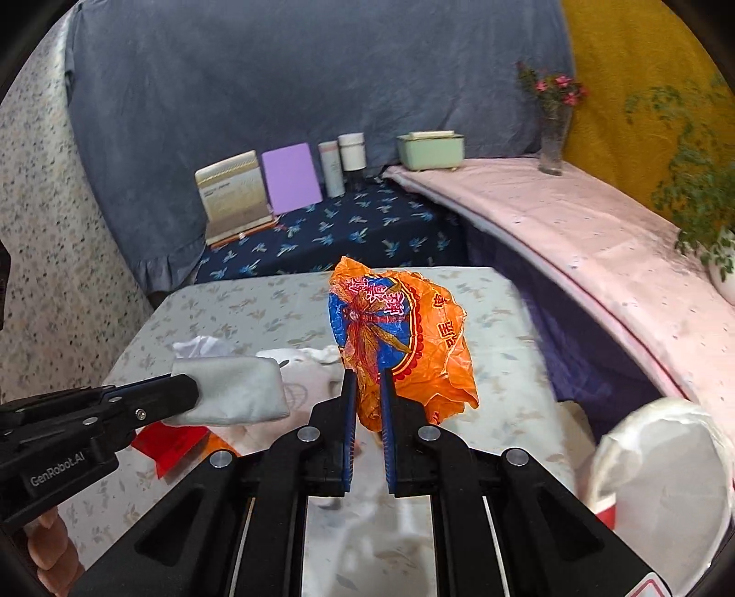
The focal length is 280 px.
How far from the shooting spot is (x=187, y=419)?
0.122 metres

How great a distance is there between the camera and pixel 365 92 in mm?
722

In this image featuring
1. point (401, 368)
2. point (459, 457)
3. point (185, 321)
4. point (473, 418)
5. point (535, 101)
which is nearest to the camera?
point (459, 457)

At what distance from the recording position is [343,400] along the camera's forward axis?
9.7cm

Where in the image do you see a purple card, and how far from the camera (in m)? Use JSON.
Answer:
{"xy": [292, 176], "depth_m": 0.828}

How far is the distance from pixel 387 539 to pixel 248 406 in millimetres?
152

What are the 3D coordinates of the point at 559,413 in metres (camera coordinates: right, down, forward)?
(0.196, 0.107, 0.231)

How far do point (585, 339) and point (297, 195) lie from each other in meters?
0.883

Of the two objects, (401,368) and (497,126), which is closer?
(401,368)

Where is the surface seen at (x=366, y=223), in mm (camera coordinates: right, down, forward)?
(-7, -211, 689)

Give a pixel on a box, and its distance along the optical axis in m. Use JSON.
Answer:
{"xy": [234, 192], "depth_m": 0.781}

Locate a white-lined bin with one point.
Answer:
[662, 464]

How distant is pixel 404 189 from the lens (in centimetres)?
87.9

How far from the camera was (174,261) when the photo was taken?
0.788 metres

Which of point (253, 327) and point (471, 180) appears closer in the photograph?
point (253, 327)

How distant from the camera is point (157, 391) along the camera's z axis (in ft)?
0.338

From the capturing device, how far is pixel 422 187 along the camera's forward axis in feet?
2.328

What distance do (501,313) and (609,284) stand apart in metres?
0.175

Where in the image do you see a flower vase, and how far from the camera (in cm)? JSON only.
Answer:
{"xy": [551, 146], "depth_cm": 73.2}

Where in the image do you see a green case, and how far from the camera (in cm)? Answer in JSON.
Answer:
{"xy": [432, 149], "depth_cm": 73.4}

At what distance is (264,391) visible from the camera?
0.147 m

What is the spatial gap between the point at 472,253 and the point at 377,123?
0.533 meters
